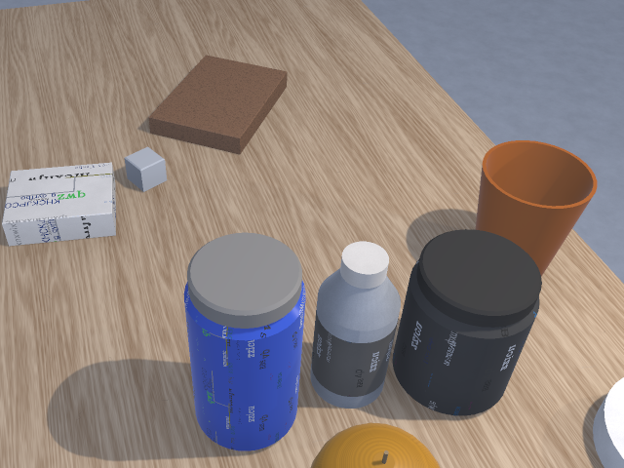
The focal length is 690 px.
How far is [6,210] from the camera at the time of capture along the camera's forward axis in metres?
0.604

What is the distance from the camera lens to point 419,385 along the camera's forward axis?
0.498 meters

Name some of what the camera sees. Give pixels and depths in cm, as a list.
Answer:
- bottle [354,328]: 44.9 cm
- cube [145,169]: 66.1 cm
- box [219,104]: 76.0 cm
- cup [535,184]: 61.5 cm

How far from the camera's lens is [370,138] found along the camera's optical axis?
765 millimetres

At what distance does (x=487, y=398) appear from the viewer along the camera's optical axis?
495 mm

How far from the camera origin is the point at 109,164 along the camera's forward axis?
66.1 cm

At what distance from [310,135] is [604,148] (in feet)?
6.140

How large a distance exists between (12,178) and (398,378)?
396mm

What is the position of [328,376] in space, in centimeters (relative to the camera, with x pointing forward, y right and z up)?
(49.2, 1.1, -10.1)

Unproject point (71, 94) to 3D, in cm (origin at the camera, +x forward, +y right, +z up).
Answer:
(80.1, -28.1, 16.4)

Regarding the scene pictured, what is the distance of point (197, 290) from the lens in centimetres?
39.0

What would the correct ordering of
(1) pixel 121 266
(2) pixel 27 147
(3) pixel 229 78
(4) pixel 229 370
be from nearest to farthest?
(4) pixel 229 370 → (1) pixel 121 266 → (2) pixel 27 147 → (3) pixel 229 78

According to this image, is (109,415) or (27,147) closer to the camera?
(109,415)

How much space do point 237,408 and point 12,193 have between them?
1.072ft

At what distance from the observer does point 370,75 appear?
86.7 centimetres

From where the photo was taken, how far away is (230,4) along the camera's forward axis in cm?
99.7

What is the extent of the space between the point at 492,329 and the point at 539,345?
140 millimetres

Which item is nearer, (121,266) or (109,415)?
(109,415)
